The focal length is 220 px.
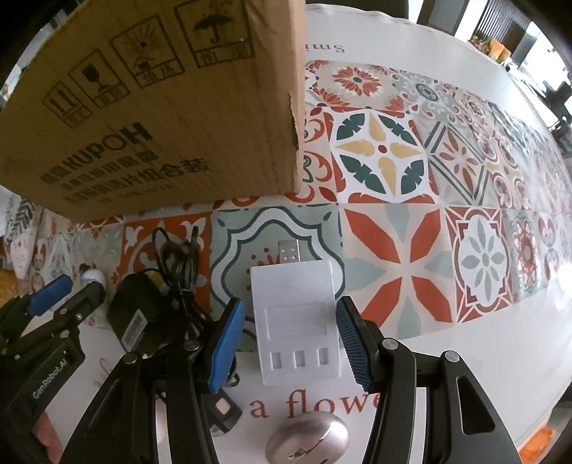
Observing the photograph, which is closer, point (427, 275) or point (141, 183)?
point (141, 183)

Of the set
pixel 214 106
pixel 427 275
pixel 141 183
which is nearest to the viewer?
pixel 214 106

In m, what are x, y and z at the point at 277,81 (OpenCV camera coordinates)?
(-0.004, -0.052, 0.055)

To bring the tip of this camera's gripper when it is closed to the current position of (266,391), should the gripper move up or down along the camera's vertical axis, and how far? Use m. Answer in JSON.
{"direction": "down", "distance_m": 0.064}

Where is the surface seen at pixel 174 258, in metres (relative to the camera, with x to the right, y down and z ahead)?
(-0.085, 0.009, 0.148)

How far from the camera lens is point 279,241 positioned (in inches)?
5.84

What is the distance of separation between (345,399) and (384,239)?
11.9 cm

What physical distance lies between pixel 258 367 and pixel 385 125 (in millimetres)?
223

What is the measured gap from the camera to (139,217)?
158 millimetres

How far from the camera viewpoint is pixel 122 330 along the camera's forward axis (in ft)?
0.368

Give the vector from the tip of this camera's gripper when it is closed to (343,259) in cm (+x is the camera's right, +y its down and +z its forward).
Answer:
(3.5, -2.8, 1.5)

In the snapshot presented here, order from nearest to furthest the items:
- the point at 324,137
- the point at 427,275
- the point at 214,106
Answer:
the point at 214,106 < the point at 427,275 < the point at 324,137

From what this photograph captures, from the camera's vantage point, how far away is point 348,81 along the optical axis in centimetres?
17.9

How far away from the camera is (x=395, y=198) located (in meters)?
0.151

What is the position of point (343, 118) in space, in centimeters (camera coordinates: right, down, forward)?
(4.7, -11.3, 16.8)

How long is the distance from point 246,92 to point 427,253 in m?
0.154

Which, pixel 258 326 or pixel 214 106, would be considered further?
pixel 258 326

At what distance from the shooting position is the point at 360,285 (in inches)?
5.52

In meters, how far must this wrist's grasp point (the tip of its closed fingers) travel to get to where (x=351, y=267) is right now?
0.048

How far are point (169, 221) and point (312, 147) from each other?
5.01 inches

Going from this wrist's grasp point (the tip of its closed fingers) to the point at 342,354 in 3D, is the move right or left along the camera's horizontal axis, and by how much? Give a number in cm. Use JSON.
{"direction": "right", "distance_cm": 3.4}

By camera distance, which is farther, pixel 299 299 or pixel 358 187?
pixel 358 187

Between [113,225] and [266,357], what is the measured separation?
7.04 inches

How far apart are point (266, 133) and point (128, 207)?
13.5 cm

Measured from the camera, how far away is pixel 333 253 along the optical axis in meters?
0.145

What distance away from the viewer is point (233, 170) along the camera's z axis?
109 millimetres

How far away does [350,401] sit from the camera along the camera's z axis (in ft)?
0.407
